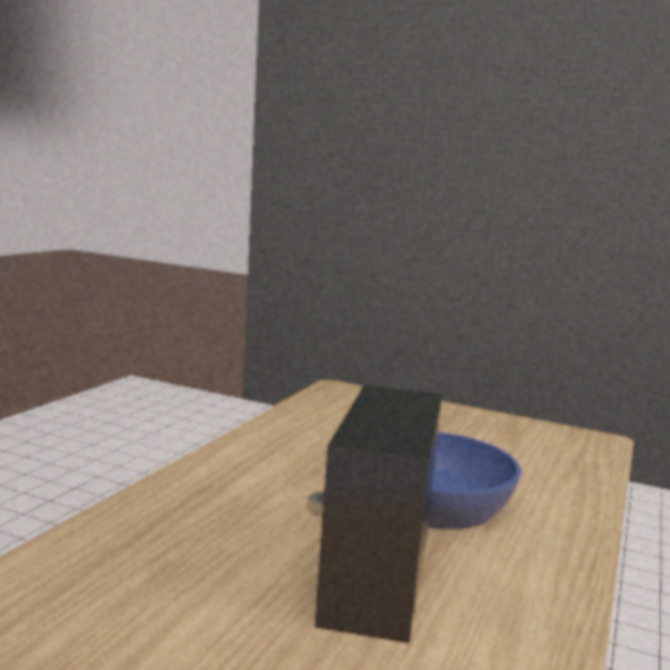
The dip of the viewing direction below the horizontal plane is 13 degrees.
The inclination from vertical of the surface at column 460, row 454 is 21 degrees.
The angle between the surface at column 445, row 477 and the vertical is 88 degrees.
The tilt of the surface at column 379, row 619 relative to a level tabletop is 90 degrees.
